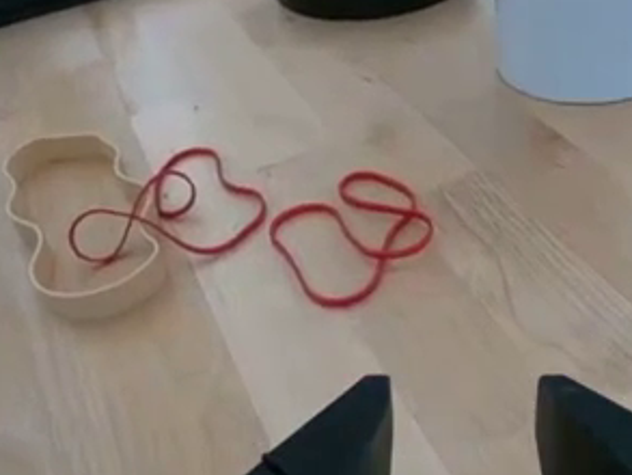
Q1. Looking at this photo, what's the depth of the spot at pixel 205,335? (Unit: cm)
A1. about 28.1 cm

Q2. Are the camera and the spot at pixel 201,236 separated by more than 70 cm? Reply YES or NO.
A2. NO

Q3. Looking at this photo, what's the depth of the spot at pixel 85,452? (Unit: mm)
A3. about 248 mm

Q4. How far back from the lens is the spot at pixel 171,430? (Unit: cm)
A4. about 24.8 cm

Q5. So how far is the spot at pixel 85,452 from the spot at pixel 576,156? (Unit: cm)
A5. about 24.6 cm

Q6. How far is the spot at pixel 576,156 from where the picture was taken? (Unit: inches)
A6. about 12.8 in

